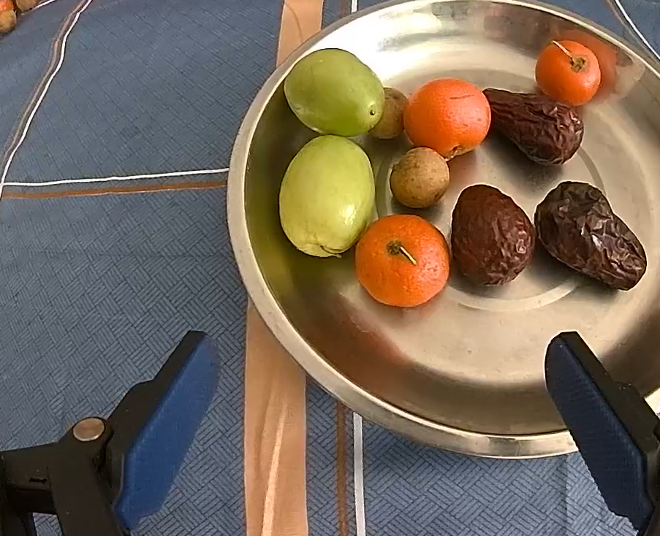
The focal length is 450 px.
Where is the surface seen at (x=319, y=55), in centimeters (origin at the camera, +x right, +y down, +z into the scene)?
(-0.6, -8.8, 17.4)

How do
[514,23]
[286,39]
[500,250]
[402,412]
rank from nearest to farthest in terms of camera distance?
[402,412]
[500,250]
[514,23]
[286,39]

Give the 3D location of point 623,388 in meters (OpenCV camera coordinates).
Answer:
(0.059, 0.027, 0.076)

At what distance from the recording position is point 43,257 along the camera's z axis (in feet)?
0.698

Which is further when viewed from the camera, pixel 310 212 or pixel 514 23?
pixel 514 23

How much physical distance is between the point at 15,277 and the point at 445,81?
9.81 inches

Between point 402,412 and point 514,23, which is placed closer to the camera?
point 402,412

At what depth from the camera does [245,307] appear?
189 mm

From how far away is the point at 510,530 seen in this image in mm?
140

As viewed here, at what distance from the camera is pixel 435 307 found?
0.178m

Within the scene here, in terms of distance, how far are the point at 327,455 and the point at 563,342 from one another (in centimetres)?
10.3

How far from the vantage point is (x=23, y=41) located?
0.302 meters

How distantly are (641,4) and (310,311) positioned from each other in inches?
12.97

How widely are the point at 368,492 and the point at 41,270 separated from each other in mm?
196

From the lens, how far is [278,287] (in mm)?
163

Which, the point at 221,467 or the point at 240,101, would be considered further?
the point at 240,101

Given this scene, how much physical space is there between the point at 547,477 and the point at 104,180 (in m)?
0.257

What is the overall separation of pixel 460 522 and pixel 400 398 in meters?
0.059

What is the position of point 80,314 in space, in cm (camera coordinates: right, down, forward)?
(-12.4, 2.6, 19.8)

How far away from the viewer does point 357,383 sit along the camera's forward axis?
14.3 cm

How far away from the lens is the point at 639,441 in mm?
62

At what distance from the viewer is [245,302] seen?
0.190 m

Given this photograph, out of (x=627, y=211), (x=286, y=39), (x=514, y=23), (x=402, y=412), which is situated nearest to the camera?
(x=402, y=412)
